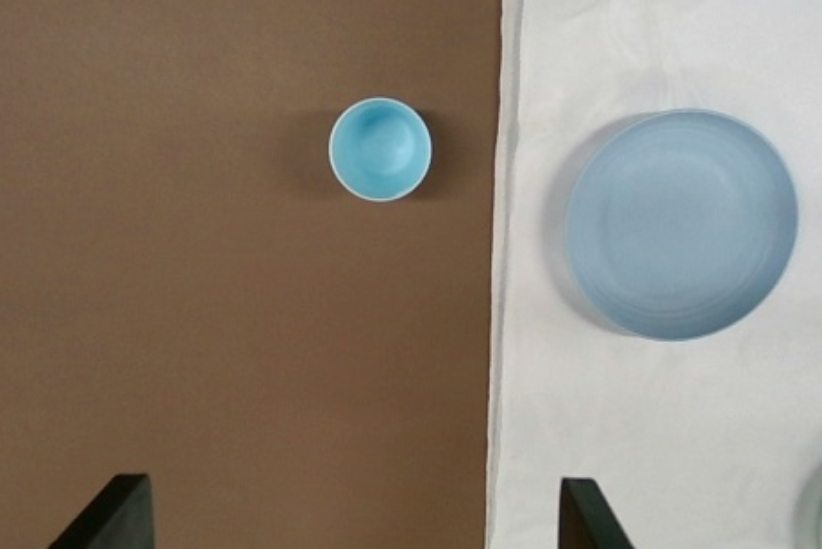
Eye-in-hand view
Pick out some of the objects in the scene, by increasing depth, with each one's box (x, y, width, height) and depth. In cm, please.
1. light blue cup: [329, 97, 103, 105]; 59.5 cm
2. blue plate: [566, 109, 231, 231]; 60.1 cm

